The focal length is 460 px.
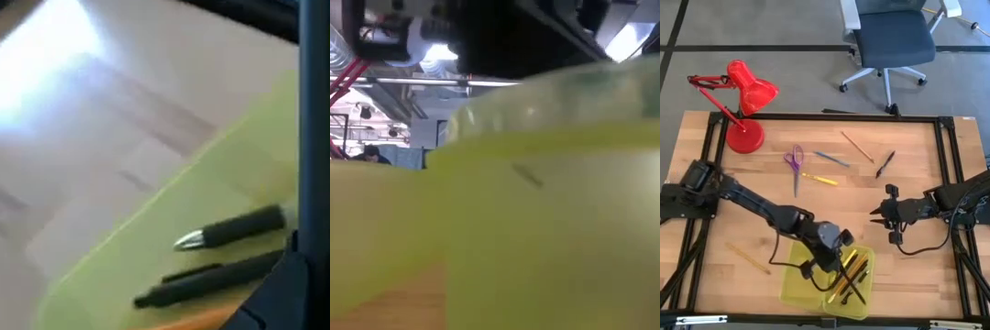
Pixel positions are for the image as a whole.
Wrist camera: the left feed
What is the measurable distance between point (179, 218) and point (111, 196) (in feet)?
0.179

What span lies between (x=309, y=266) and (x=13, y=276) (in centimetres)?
21.4

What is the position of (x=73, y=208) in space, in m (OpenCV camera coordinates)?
(-0.050, 0.025, 0.279)

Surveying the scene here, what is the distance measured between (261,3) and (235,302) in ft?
0.637

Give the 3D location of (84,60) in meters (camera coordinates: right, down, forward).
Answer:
(-0.054, -0.074, 0.355)

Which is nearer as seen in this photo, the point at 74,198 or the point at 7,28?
the point at 74,198

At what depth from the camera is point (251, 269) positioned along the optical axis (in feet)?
0.642

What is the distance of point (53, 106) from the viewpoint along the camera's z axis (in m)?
0.341

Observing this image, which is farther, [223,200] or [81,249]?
[81,249]

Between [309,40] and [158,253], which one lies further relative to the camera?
[158,253]

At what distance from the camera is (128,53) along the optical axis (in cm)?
33.7

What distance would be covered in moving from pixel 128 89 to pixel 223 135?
101mm

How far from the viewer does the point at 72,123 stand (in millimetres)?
322

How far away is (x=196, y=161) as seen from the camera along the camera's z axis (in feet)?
0.766

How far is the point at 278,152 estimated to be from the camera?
22.9 cm

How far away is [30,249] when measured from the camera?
27.7 centimetres

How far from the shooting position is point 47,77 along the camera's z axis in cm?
36.2

